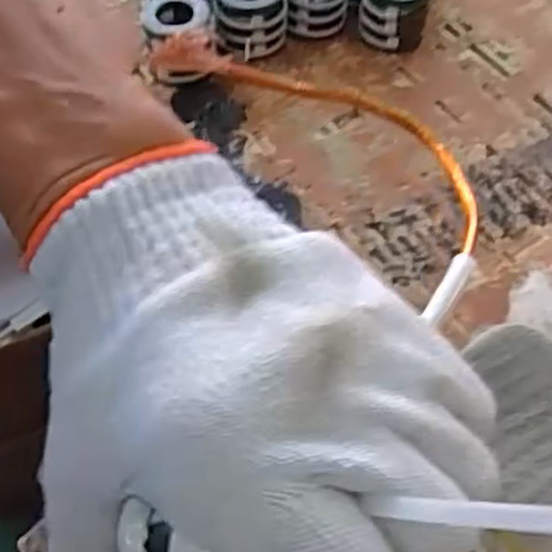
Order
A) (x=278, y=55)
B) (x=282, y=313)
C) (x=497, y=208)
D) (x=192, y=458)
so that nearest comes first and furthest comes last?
(x=192, y=458) → (x=282, y=313) → (x=497, y=208) → (x=278, y=55)

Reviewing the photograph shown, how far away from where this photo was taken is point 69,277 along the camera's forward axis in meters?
0.231

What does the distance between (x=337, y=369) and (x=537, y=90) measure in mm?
451

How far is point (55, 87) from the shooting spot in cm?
24.2

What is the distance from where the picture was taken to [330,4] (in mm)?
584

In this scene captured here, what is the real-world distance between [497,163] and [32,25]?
357mm

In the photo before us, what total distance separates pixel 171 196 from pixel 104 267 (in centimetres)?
2.8

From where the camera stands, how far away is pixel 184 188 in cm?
23.7

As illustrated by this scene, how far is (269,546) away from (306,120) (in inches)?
16.22

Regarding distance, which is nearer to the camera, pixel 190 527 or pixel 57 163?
pixel 190 527

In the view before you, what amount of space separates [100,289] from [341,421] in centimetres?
7.9

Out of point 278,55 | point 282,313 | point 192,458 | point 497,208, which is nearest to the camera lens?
point 192,458

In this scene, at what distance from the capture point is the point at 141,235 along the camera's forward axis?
22.2 cm

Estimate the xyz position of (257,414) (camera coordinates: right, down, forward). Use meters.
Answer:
(-0.004, 0.031, 0.180)

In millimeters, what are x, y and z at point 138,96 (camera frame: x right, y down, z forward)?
(-42, -55, 249)

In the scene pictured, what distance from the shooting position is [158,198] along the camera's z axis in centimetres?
23.0

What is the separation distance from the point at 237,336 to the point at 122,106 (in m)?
0.090

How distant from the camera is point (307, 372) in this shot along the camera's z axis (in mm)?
189

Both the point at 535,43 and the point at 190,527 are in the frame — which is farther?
the point at 535,43

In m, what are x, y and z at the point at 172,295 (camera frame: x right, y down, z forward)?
(-0.026, 0.005, 0.205)

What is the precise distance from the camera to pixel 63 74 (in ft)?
0.805

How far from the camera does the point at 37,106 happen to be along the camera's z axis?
237 mm

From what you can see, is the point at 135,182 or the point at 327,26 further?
the point at 327,26
